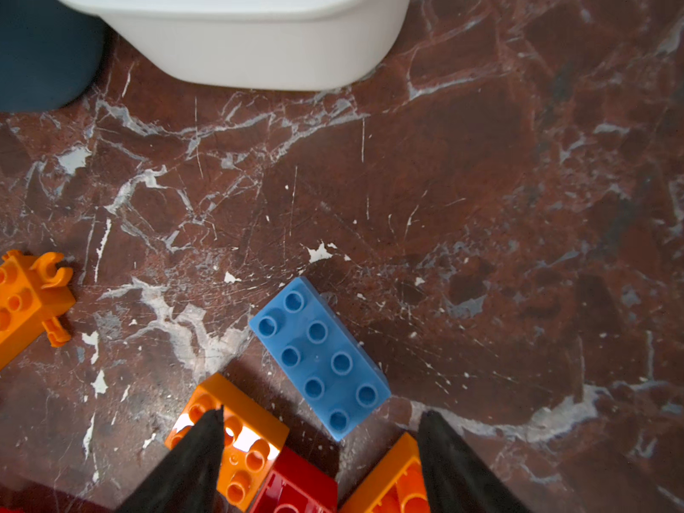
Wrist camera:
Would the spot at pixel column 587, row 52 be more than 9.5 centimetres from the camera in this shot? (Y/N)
Y

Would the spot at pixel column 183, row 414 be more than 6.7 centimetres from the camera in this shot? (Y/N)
Y

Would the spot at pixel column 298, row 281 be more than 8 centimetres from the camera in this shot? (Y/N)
Y

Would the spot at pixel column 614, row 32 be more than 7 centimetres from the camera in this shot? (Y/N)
Y

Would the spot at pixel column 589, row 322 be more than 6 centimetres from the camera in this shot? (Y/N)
Y

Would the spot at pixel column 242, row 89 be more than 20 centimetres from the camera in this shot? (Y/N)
N

